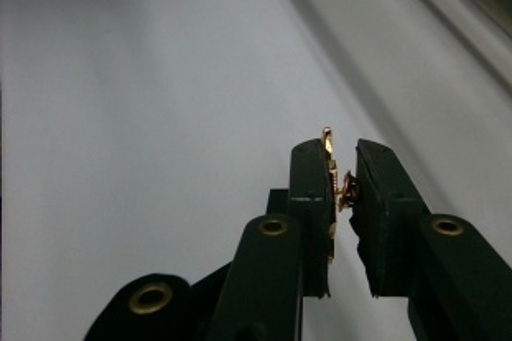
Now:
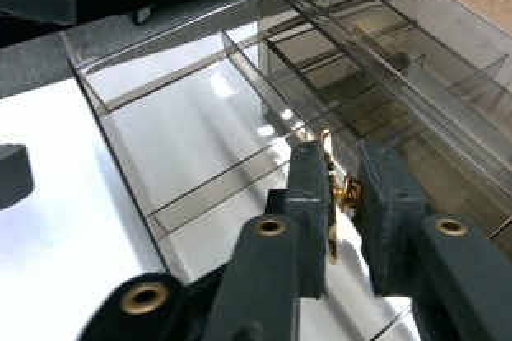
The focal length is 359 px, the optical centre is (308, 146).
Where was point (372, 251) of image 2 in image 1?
on the gripper
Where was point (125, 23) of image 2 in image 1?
out of view
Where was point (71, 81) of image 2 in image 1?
out of view
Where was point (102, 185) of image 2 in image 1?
out of view
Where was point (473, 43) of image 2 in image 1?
out of view
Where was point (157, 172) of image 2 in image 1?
out of view
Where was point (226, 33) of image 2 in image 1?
out of view
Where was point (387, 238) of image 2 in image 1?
on the gripper
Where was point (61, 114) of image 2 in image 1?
out of view
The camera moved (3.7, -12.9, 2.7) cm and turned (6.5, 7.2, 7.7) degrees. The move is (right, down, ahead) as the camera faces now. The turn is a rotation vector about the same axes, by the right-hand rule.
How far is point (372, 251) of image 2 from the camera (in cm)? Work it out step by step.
Match in image 1: it moves with the camera, so can't triangulate
Estimated depth ≈ 8.1 cm
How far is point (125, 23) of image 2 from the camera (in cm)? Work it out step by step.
Match in image 1: out of view, so can't triangulate
Estimated depth ≈ 135.9 cm
